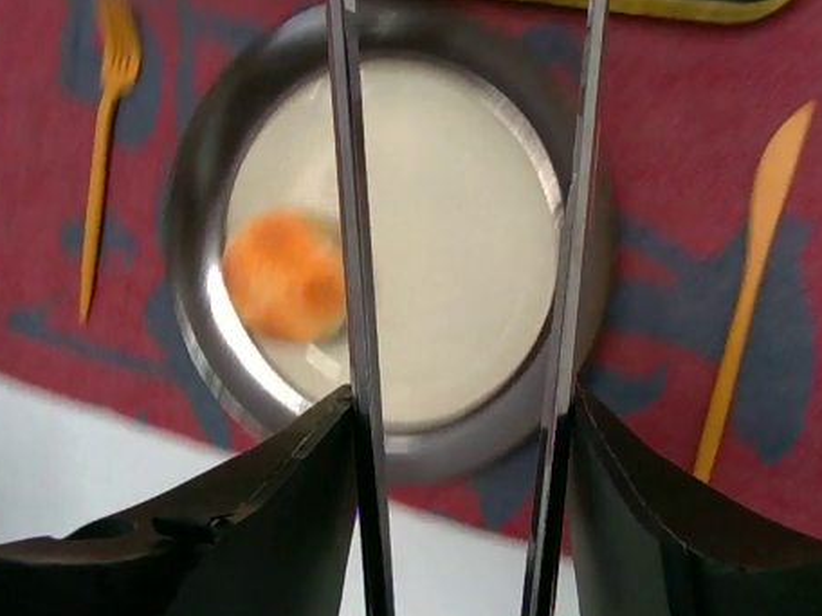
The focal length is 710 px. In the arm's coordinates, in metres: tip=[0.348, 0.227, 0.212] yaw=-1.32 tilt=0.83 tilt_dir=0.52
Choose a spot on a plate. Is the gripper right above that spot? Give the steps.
Plate: at (471, 130)
Spot straight below the gripper: (585, 329)
Gap right in the image: about -0.056 m
Gap up in the image: about 0.088 m
Image right, in the arm's axes = (cos(yaw), sin(yaw)) = (cos(-1.32), sin(-1.32)) = (0.248, -0.969)
Image up, in the arm's axes = (-sin(yaw), cos(yaw)) = (0.969, 0.248)
Move = gap right * image right + gap up * image up = -0.056 * (0.248, -0.969) + 0.088 * (0.969, 0.248) = (0.071, 0.076) m
Target = tip + move = (0.348, 0.227) + (0.071, 0.076) = (0.419, 0.303) m
Length of the move = sqrt(0.071^2 + 0.076^2) = 0.104 m
Lined up (within 0.02 m)? 0.104 >= 0.02, so no
